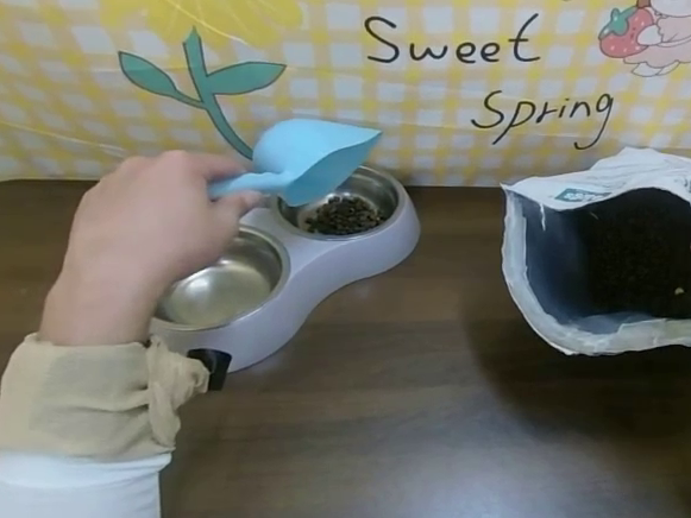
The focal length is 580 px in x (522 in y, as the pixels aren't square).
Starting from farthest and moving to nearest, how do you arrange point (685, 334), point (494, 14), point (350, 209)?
point (350, 209) > point (494, 14) > point (685, 334)

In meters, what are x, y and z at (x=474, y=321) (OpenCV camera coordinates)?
(0.125, 0.069, 0.566)

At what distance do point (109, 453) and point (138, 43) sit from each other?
1.217 ft

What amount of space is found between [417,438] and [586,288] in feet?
0.72

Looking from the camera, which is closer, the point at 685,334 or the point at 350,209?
the point at 685,334

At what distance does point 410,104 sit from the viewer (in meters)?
0.58

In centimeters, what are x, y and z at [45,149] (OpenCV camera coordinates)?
(-29.8, -12.6, 70.1)

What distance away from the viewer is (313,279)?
560 millimetres

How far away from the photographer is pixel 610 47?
518 mm

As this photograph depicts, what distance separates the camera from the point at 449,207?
0.69 metres

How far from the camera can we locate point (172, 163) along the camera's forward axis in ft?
1.29

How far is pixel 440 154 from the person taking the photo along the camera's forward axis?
64.7 cm

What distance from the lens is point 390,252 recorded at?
24.11 inches

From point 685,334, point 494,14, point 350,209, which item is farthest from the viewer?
point 350,209

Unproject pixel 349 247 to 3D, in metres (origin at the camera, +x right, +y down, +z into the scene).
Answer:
(0.004, -0.013, 0.581)

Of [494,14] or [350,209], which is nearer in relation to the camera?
[494,14]

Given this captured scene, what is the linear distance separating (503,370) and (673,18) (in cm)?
40.7

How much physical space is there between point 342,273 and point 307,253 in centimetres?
3.9

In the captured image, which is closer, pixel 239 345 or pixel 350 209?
pixel 239 345

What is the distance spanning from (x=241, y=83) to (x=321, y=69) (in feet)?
0.25

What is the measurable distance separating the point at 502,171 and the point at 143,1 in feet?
1.27

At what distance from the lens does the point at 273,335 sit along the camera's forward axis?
1.809 ft

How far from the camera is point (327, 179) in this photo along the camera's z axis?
57.0 cm
